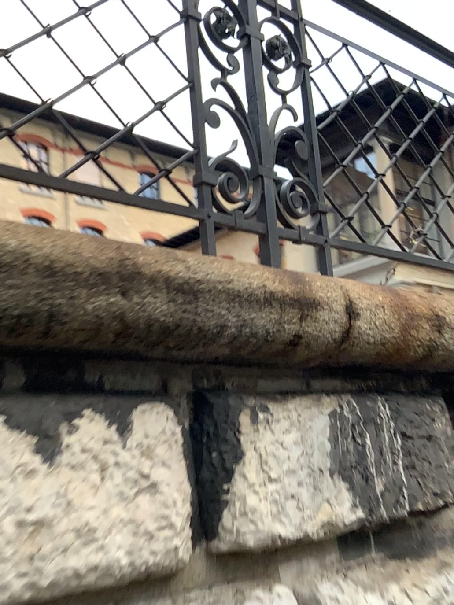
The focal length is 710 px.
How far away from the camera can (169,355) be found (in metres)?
1.33

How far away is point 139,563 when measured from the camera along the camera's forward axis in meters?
1.19

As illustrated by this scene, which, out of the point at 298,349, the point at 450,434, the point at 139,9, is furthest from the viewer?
the point at 450,434

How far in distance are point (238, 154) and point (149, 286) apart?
689 mm

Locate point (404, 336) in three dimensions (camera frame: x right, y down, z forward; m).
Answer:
(0.41, 0.08, 1.68)

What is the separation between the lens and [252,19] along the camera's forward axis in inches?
74.3

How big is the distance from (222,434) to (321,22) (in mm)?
1349

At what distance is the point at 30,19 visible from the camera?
4.67 ft

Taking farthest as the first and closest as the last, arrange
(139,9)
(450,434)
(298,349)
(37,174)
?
(450,434), (139,9), (298,349), (37,174)

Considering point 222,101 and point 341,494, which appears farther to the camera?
point 222,101

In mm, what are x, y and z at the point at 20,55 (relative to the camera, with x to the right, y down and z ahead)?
(-406, -486, 1392)

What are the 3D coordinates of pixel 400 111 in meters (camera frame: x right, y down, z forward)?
(0.55, -0.61, 2.31)

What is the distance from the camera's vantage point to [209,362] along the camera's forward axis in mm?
1433

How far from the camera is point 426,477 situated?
5.90 ft

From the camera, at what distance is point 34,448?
110cm

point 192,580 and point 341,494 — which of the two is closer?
point 192,580

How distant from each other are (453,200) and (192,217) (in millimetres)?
1235

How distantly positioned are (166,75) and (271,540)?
105 cm

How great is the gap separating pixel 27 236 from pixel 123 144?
51 centimetres

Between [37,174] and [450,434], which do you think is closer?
[37,174]

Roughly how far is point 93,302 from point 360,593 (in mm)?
881

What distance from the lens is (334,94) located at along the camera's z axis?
6.85 ft

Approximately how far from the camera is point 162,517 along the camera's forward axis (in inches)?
48.6
